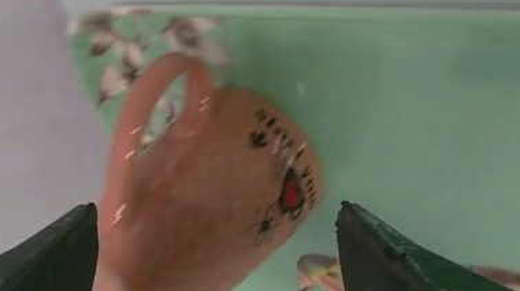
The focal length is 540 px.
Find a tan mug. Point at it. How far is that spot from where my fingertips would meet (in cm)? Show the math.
Where the fingertips would meet: at (218, 212), depth ≈ 14.9 cm
Tan mug: at (197, 206), depth ≈ 18.2 cm
Forward = object depth - fingertip depth = 18.2 - 14.9 = 3.3 cm
Right of the fingertips ≈ -0.7 cm
Down from the fingertips ≈ 0.2 cm
Straight-line distance = √(forward² + right² + down²) = √(3.3² + (-0.7)² + 0.2²) = 3.4 cm
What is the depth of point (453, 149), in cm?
16.6
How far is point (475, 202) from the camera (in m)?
0.173
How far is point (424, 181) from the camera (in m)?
0.181
